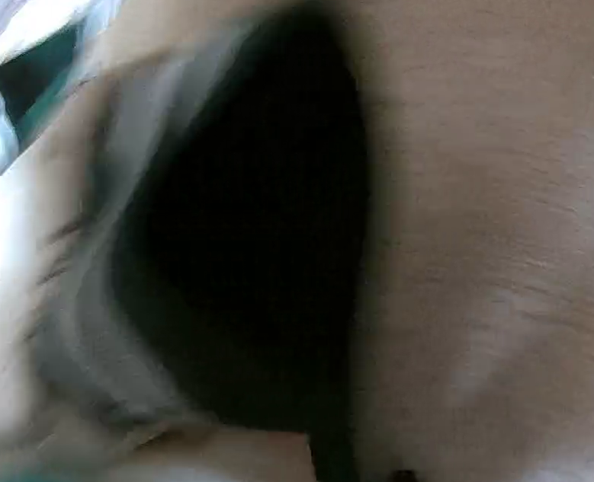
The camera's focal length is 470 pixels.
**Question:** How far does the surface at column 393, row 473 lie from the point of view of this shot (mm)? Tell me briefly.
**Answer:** It's roughly 102mm from the lens.

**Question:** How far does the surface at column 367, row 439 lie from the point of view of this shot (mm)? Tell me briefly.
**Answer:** It's roughly 108mm from the lens.

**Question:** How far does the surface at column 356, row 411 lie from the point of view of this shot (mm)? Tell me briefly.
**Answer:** It's roughly 112mm from the lens.

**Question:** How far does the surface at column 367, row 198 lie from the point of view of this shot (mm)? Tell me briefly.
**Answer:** It's roughly 134mm from the lens.

